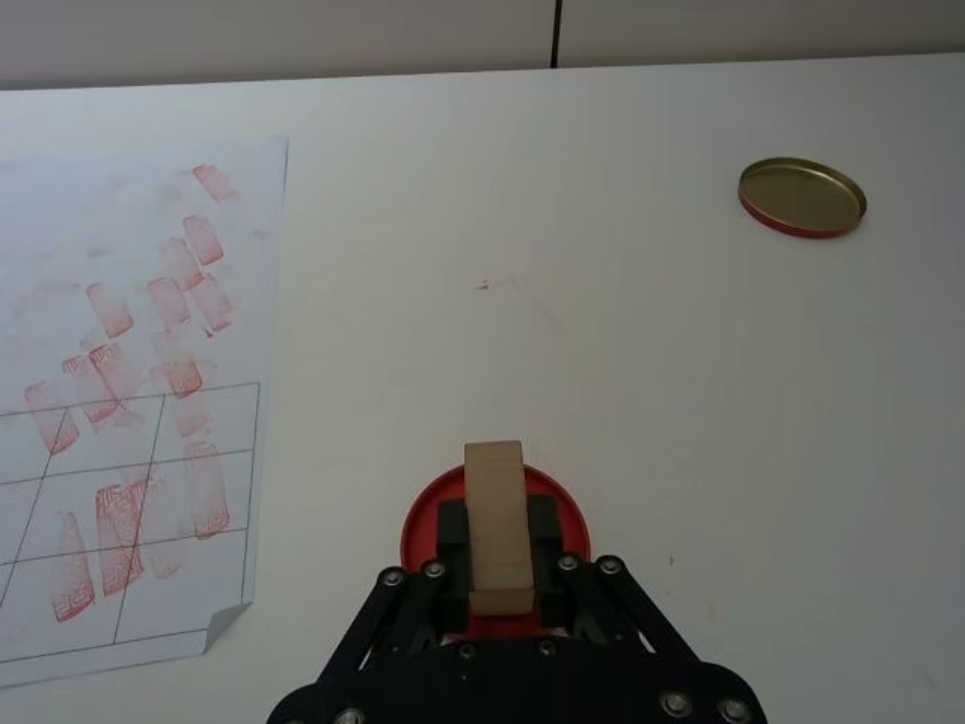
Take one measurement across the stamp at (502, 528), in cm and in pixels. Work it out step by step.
Real size ≈ 1.6 cm
Endpoints: (469, 530), (528, 527)
Apparent size = √((528 − 469)² + (530 − 527)²) = 59 px
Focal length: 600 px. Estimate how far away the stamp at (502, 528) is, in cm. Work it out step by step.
Depth = focal length × real size ÷ apparent size = 600 × 1.6 ÷ 59 = 16.3 cm
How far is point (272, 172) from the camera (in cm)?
33.9
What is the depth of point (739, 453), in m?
0.24
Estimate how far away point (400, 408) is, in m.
0.26
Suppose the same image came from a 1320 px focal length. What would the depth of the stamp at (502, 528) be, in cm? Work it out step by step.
Depth = focal length × real size ÷ apparent size = 1320 × 1.6 ÷ 59 = 35.8 cm
